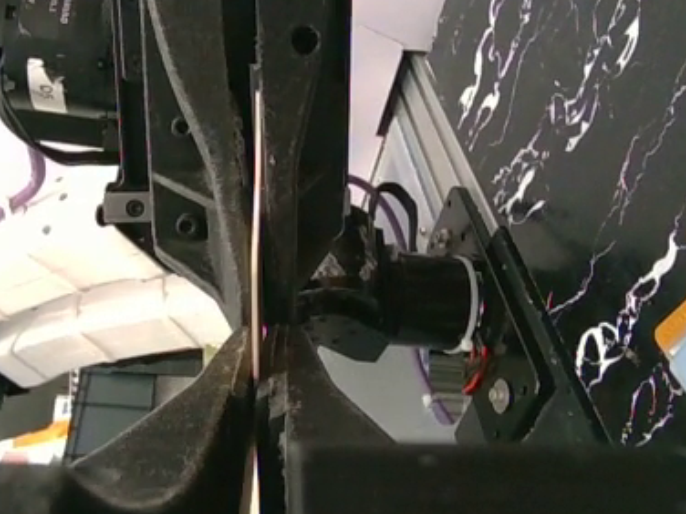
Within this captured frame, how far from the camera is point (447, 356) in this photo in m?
0.540

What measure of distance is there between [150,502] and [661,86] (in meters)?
0.340

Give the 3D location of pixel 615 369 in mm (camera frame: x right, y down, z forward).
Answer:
(125, 52, 337)

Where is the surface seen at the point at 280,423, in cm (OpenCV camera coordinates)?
(-0.8, 2.1, 8.9)

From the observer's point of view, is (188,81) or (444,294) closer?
(188,81)

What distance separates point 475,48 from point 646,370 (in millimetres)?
307

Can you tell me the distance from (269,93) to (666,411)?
0.222 metres

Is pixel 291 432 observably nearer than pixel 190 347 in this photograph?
Yes

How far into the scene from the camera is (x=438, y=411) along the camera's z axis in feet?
1.723

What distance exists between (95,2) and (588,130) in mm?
252

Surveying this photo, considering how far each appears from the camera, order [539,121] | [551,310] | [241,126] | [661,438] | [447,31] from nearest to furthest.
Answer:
[241,126] < [661,438] < [551,310] < [539,121] < [447,31]

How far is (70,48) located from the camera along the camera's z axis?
0.263 metres

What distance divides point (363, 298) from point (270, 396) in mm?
315

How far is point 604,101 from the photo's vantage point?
373mm

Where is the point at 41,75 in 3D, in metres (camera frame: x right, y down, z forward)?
(-0.115, -0.069, 0.266)

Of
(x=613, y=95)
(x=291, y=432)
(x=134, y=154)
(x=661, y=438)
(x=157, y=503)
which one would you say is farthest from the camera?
(x=613, y=95)

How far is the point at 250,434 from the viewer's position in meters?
0.092

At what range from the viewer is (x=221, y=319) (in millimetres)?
426

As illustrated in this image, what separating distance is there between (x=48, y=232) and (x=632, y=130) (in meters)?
0.294

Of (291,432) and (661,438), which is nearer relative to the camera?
(291,432)

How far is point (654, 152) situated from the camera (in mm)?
330

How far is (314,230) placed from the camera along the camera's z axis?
212mm

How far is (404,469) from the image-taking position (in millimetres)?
34
